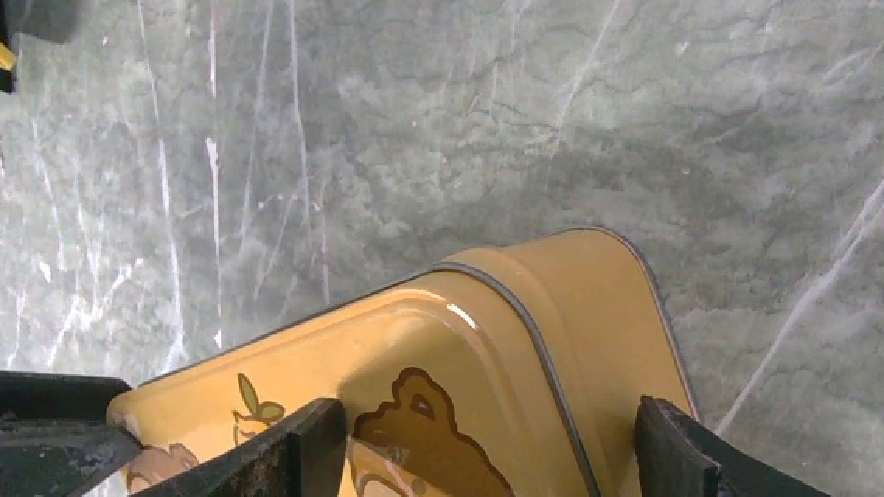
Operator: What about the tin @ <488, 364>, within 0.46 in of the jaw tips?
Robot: no
